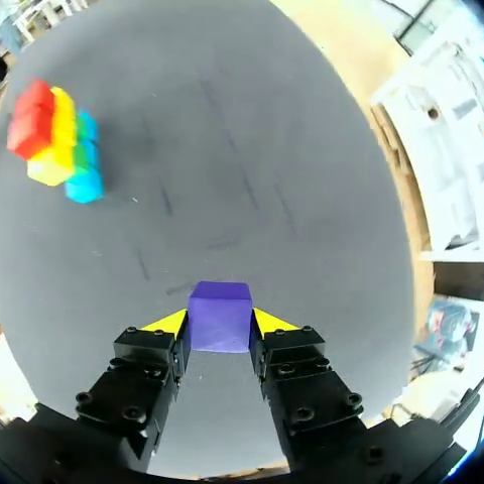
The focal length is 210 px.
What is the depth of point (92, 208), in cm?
21.0
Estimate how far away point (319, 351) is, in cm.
7.0
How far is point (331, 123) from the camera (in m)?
0.228
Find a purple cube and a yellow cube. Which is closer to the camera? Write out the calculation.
Purple cube: pixel (219, 307), depth ≈ 9.5 cm
Yellow cube: pixel (49, 168), depth ≈ 12.5 cm
Comparison: 9.5 < 12.5
Closer to the camera: purple cube
